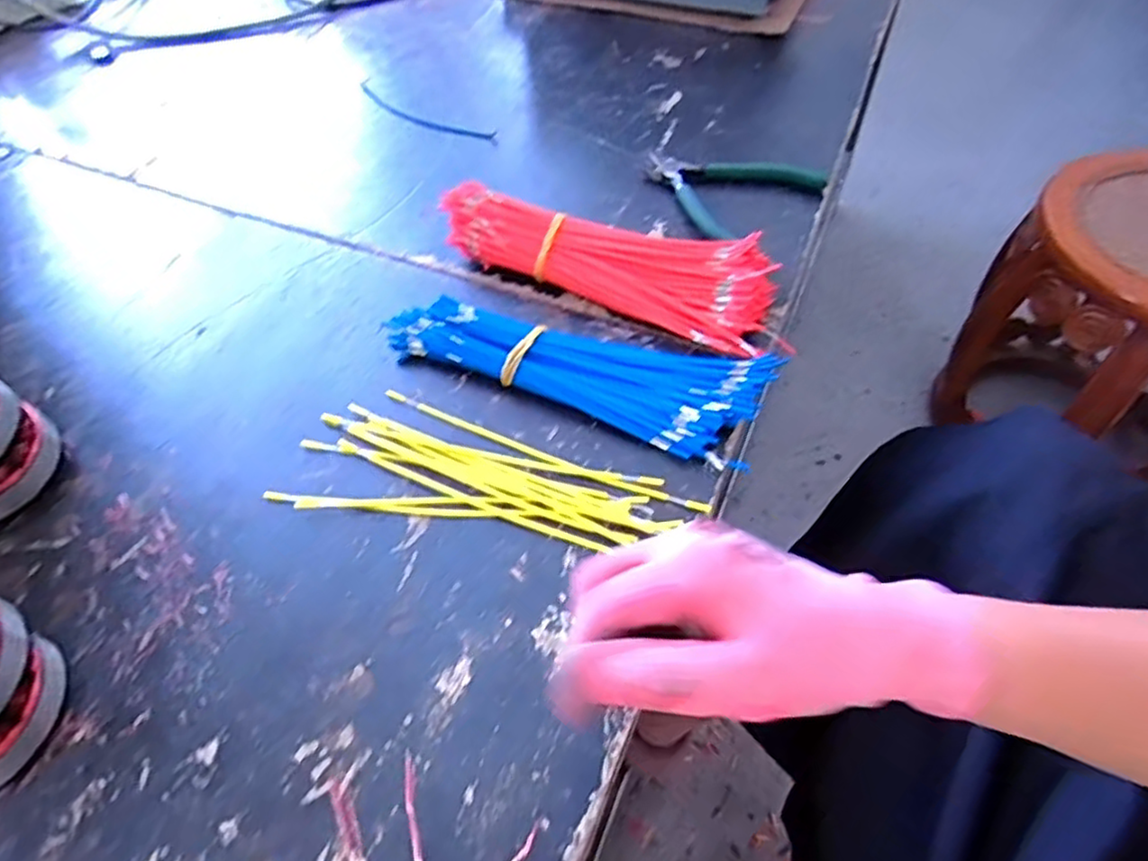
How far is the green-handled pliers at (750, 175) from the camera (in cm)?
58.5
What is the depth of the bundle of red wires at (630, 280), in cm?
52.2
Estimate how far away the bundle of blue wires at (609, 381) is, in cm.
47.4
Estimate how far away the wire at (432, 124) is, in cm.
69.0
